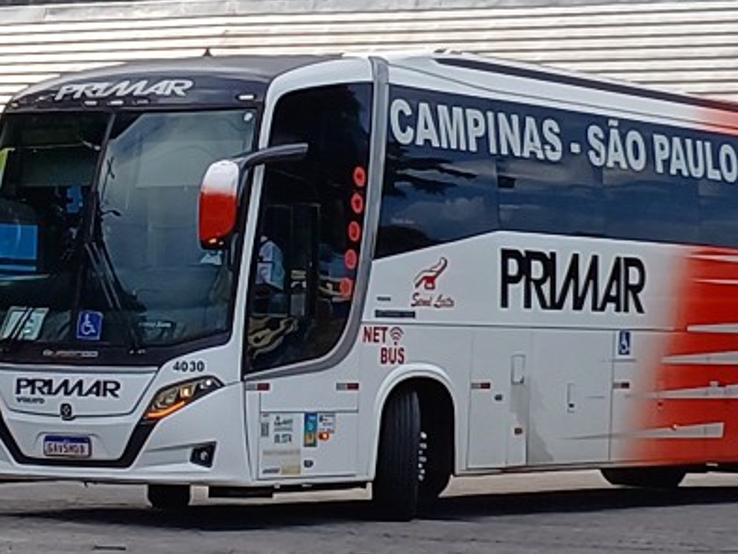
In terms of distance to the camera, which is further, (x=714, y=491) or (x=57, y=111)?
(x=714, y=491)

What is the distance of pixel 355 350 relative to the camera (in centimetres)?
1683

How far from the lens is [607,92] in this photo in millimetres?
19721

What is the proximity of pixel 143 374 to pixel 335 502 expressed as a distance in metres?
4.44

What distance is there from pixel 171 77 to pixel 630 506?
22.0 ft

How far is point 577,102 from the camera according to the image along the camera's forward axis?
63.3 feet

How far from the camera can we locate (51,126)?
16885mm

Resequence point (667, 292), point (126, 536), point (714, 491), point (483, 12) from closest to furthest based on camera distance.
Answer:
point (126, 536) → point (667, 292) → point (714, 491) → point (483, 12)

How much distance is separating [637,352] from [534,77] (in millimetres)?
2661

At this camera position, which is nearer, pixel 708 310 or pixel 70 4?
pixel 708 310

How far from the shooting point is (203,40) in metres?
32.8

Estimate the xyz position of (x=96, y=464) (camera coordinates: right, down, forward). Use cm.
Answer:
(-188, 130, 1602)

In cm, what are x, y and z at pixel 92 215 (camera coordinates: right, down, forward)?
(-194, -44, 1628)

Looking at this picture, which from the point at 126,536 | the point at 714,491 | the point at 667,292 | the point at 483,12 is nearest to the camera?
the point at 126,536

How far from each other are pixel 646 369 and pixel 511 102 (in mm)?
2927

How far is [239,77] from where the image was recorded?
16480mm

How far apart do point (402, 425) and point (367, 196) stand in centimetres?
177

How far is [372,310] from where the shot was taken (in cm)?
1697

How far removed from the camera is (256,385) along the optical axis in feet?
52.9

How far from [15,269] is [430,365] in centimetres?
324

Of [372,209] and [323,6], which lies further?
[323,6]

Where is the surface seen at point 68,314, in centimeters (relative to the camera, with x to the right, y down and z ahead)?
(-211, 26, 1625)

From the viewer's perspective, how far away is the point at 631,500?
21.8m
